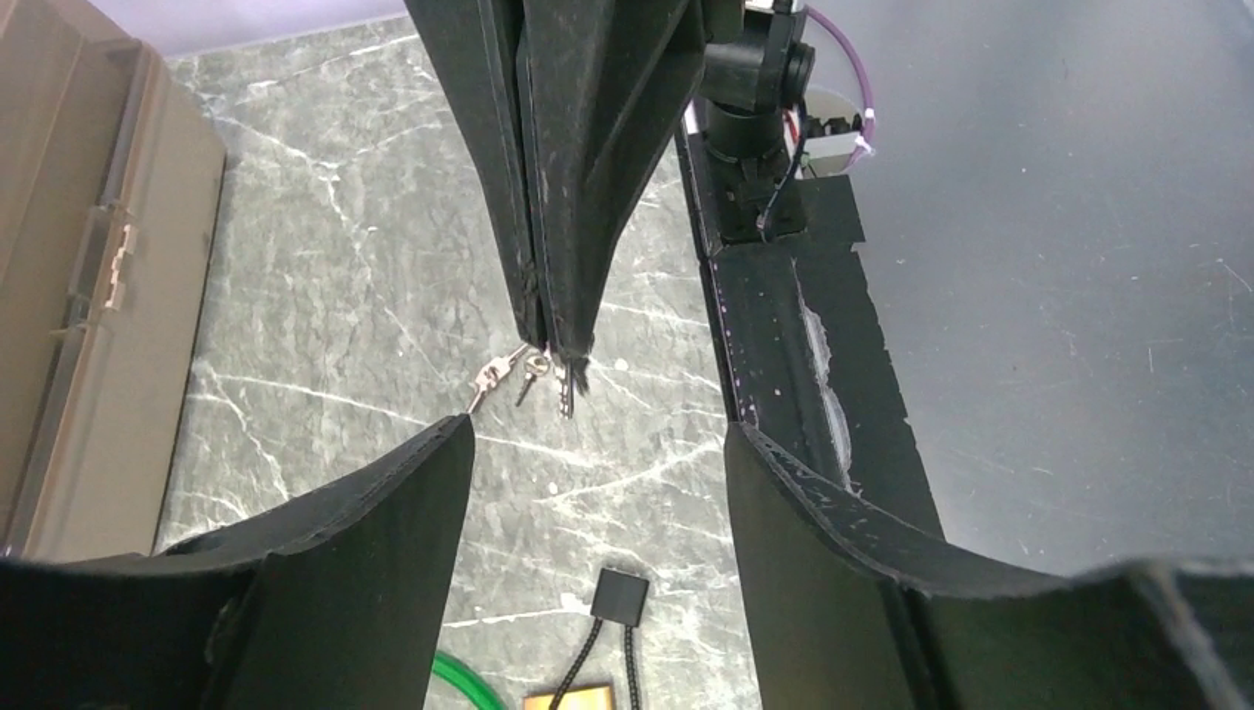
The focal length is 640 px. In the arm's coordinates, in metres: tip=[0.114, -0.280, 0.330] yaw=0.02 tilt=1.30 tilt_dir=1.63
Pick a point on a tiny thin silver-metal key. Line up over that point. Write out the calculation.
Tiny thin silver-metal key: pixel (537, 373)
Spot straight below the gripper: (673, 569)
Error right in the image ≈ -0.103 m
Error up in the image ≈ 0.145 m
Image right, in the arm's axes = (cos(yaw), sin(yaw)) = (cos(0.02), sin(0.02)) = (1.000, 0.020)
Image up, in the arm's axes = (-sin(yaw), cos(yaw)) = (-0.020, 1.000)
Move = error right * image right + error up * image up = -0.103 * (1.000, 0.020) + 0.145 * (-0.020, 1.000) = (-0.106, 0.143) m
Goal = tip + move = (0.114, -0.280) + (-0.106, 0.143) = (0.008, -0.137) m
Length of the move = sqrt((-0.106)^2 + 0.143^2) = 0.178 m
Lined up to begin with (within 0.02 m)? 0.178 >= 0.02, so no
